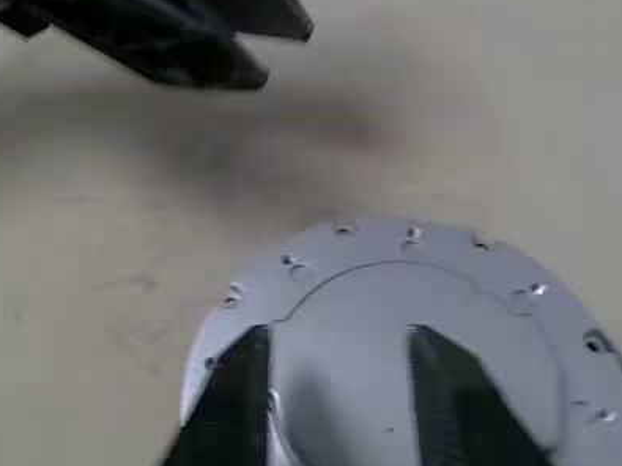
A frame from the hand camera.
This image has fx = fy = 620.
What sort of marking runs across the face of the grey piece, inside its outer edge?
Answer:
A thin, dark curved line follows the shape of the edge, setting off a smooth central area.
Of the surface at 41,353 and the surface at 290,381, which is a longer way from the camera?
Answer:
The surface at 41,353
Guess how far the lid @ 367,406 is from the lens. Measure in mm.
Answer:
104 mm
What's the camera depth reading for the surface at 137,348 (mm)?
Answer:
184 mm
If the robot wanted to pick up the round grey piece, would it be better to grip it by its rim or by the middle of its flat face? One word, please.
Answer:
Rim
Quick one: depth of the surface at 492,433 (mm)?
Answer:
73 mm
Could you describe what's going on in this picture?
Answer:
A rounded grey plate with holes around its rim lies on a pale beige surface, with two dark gripper fingers reaching over it from the bottom edge. Another black, angular object pokes in at the upper left. The image is rather blurry.
